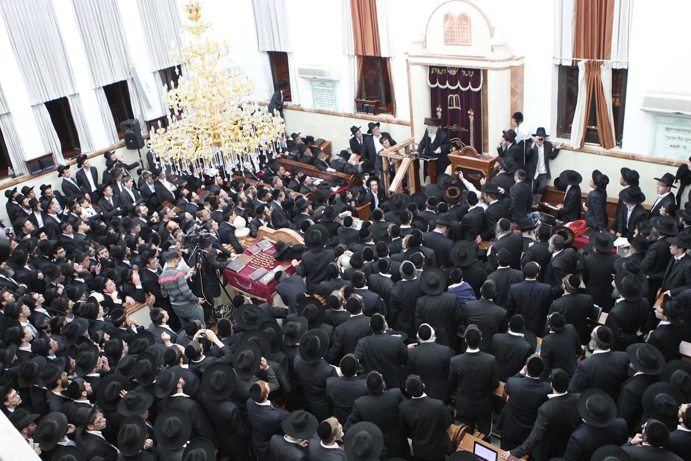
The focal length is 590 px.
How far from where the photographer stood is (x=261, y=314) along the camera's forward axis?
7031 mm

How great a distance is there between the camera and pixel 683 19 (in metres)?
8.90

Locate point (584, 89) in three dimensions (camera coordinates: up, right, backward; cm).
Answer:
(246, 417, -1037)

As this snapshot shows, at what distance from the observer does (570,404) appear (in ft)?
17.0

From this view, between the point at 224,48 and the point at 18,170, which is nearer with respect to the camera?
the point at 224,48

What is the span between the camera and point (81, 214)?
453 inches

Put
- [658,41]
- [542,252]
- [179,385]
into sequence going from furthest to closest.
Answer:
[658,41], [542,252], [179,385]

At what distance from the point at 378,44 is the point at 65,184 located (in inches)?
297

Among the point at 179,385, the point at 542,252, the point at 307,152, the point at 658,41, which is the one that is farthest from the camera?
the point at 307,152

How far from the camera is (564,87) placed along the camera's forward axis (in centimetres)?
1087

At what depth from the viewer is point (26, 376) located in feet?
20.7

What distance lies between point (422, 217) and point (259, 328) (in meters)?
3.64

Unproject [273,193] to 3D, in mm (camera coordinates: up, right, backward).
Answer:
(690, -1365, -11211)

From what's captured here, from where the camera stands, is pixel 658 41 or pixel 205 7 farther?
pixel 205 7

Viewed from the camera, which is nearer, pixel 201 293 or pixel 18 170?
pixel 201 293

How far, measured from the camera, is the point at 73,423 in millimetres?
6000

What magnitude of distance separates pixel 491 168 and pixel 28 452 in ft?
31.8

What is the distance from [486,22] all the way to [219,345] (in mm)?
7734

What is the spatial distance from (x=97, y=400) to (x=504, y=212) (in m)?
6.33

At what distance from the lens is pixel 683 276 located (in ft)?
23.0

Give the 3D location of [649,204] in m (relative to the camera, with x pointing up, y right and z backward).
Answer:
(0.45, 5.16, -10.09)

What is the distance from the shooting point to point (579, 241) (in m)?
9.38

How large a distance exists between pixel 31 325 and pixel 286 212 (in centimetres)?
475
